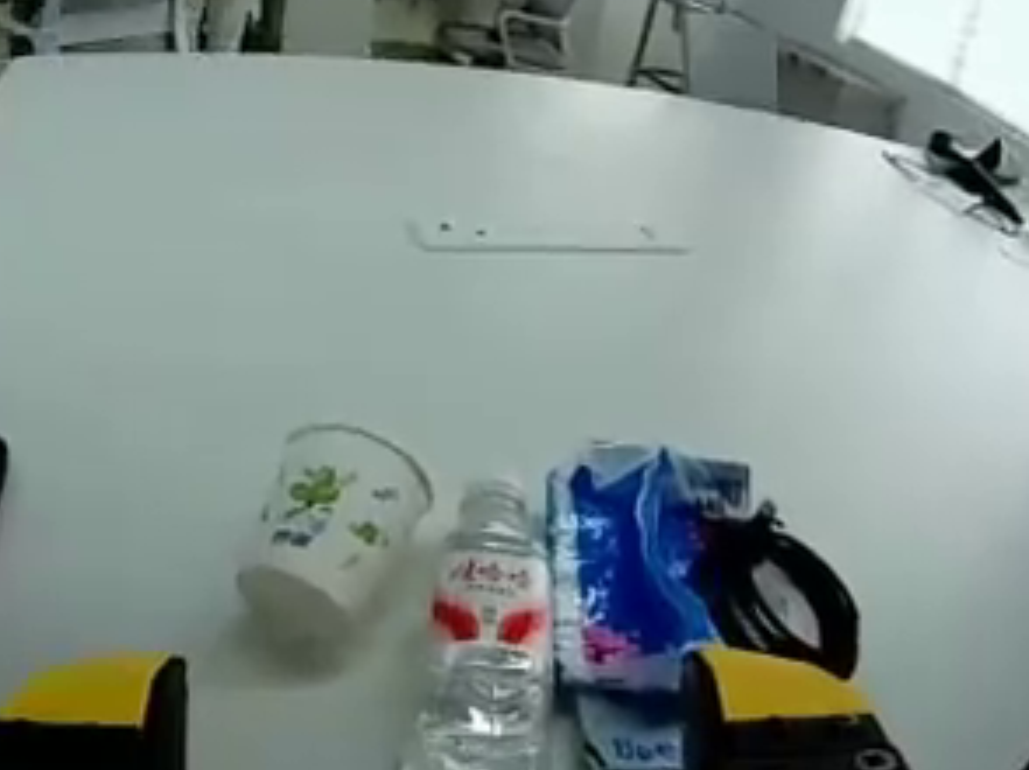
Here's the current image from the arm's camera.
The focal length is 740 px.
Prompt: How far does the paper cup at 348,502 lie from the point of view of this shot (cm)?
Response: 30.3cm

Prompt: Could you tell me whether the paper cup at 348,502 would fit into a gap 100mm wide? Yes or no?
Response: Yes

